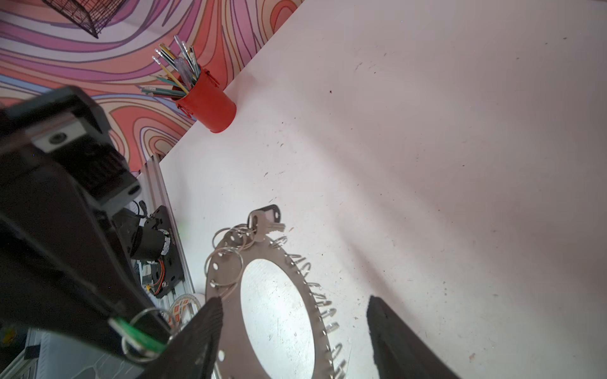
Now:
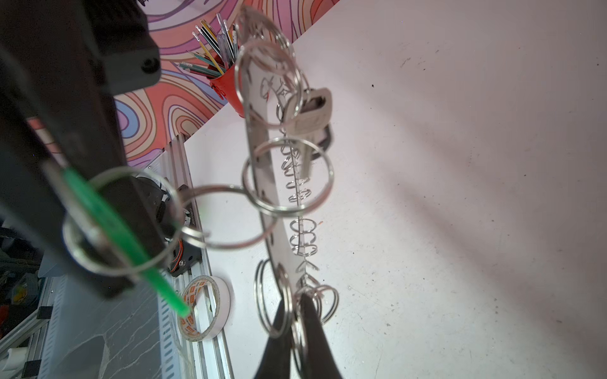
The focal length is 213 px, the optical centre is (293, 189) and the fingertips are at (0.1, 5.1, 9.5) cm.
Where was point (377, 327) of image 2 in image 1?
[346, 321]
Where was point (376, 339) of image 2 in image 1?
[346, 333]
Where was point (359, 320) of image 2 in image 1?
[331, 317]
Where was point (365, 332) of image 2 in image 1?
[336, 328]
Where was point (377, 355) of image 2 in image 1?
[348, 348]
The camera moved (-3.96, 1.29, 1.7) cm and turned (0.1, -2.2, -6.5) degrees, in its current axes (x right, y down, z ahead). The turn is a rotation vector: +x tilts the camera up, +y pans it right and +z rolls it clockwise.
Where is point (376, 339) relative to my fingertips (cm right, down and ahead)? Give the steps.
Match in image 1: (346, 333)
Lens distortion: small
Corrected for the turn = (346, 333) rotated by (-0.1, 2.2, 6.5) degrees = (338, 340)
Shift in x = 338 - 376 = -38 px
Pixels from centre = 338 - 293 = 45 px
Depth = (focal length × move right - pixels from centre × move ahead) / shift = (213 × (-3.96) - 45 × 1.7) / (-38) = (-843.48 - 76.5) / (-38) = -919.98 / (-38) = 24.2 cm
Right of the camera ≈ 9.5 cm
Down from the camera ≈ 16.0 cm
Offset = (right, down, depth) - fingertips = (9.5, 16.0, 24.2) - (0.1, 5.1, 9.5) = (9.4, 10.9, 14.7) cm
Between the fingers? no
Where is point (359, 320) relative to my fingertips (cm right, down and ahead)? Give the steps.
Match in image 1: (331, 317)
Lens distortion: small
Corrected for the turn = (331, 317) rotated by (-0.1, 2.2, 6.5) degrees = (325, 322)
Shift in x = 325 - 359 = -34 px
Pixels from centre = 325 - 293 = 32 px
Depth = (focal length × move right - pixels from centre × move ahead) / shift = (213 × (-3.96) - 32 × 1.7) / (-34) = (-843.48 - 54.4) / (-34) = -897.88 / (-34) = 26.4 cm
Right of the camera ≈ 8.3 cm
Down from the camera ≈ 15.3 cm
Offset = (right, down, depth) - fingertips = (8.3, 15.3, 26.4) - (0.1, 5.1, 9.5) = (8.2, 10.2, 16.9) cm
Between the fingers? no
